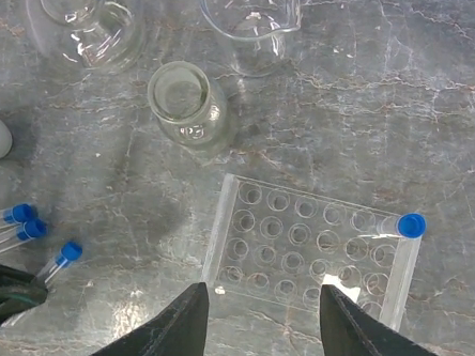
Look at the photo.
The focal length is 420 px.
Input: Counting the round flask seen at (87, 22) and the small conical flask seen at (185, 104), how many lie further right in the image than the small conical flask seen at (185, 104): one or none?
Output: None.
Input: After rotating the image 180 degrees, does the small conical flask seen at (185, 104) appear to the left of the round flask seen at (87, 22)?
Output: Yes.
